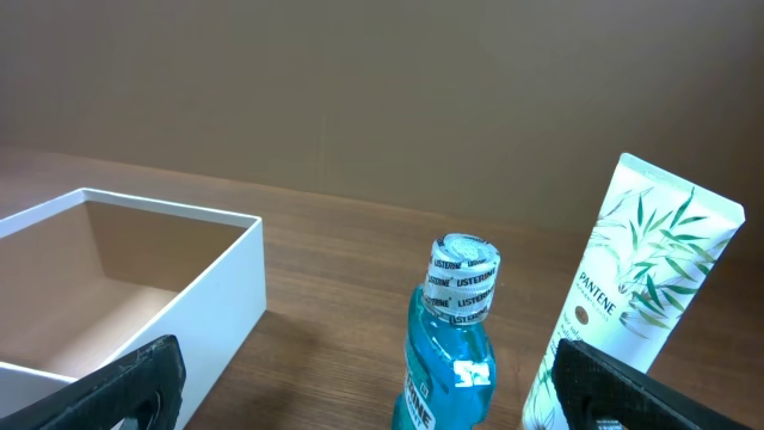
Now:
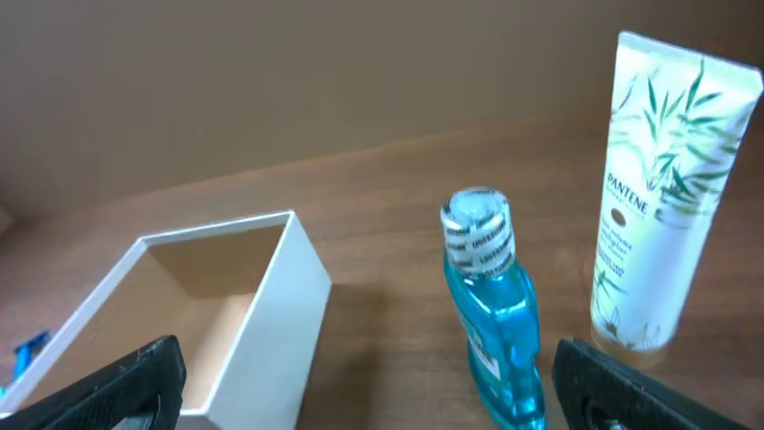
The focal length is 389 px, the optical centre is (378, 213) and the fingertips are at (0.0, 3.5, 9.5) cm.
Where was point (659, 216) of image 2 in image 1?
[624, 319]
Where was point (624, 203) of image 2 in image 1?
[592, 302]
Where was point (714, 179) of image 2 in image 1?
[684, 294]
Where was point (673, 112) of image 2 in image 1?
[658, 227]
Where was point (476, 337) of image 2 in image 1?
[424, 387]
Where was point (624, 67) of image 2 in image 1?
[620, 182]
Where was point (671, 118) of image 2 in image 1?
[654, 232]
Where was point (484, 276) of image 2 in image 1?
[455, 321]
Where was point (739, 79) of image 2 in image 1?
[725, 208]
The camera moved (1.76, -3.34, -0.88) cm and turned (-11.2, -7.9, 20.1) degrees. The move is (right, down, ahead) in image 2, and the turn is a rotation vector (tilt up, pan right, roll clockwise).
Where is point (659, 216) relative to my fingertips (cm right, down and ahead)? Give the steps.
Same point in image 1: (624, 319)
Lens distortion: small
Corrected for the turn = (624, 319) rotated by (11.2, 7.9, -20.1) degrees = (713, 141)
Parallax in y = 141 − 216 = -75 px
Pixels from centre = 141 − 213 = -72 px
Depth = (focal length × move down − pixels from centre × move ahead) ÷ parallax = (389 × (-3.34) − (-72) × (-0.88)) ÷ (-75) = (-1299.26 − 63.36) ÷ (-75) = -1362.62 ÷ (-75) = 18.2 cm
Right of the camera ≈ 13.4 cm
Down from the camera ≈ 0.1 cm
From the fingertips = (right, down, depth) − fingertips = (13.4, 0.1, 18.2) − (0.0, 3.5, 9.5) = (13.4, -3.4, 8.7) cm
Between the fingers? no
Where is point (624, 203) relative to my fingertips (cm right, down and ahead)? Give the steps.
Same point in image 1: (592, 302)
Lens distortion: small
Corrected for the turn = (592, 302) rotated by (11.2, 7.9, -20.1) degrees = (672, 136)
Parallax in y = 136 − 203 = -67 px
Pixels from centre = 136 − 213 = -77 px
Depth = (focal length × move down − pixels from centre × move ahead) ÷ parallax = (389 × (-3.34) − (-77) × (-0.88)) ÷ (-67) = (-1299.26 − 67.76) ÷ (-67) = -1367.02 ÷ (-67) = 20.4 cm
Right of the camera ≈ 13.1 cm
Down from the camera ≈ -0.5 cm
From the fingertips = (right, down, depth) − fingertips = (13.1, -0.5, 20.4) − (0.0, 3.5, 9.5) = (13.1, -4.0, 10.9) cm
Between the fingers? no
